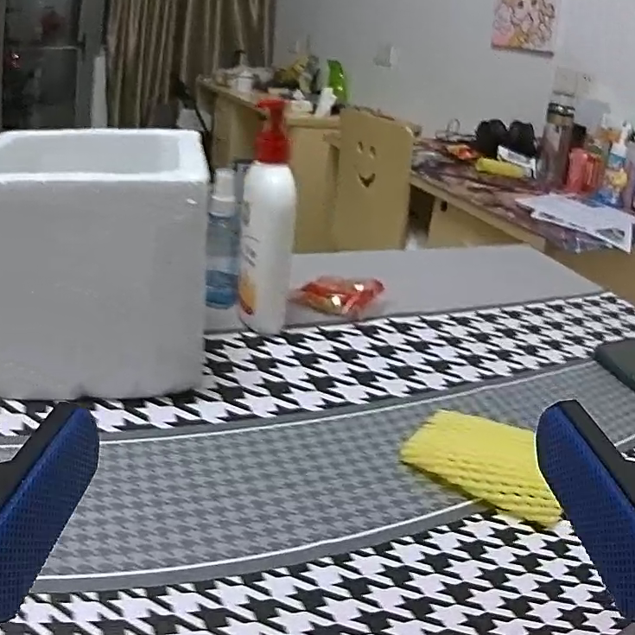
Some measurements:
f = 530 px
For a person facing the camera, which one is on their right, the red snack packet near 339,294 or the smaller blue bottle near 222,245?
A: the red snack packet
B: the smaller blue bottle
B
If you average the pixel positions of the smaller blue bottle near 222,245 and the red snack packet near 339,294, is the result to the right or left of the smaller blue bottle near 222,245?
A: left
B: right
B
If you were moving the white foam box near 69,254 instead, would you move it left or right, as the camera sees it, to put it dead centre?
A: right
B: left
A
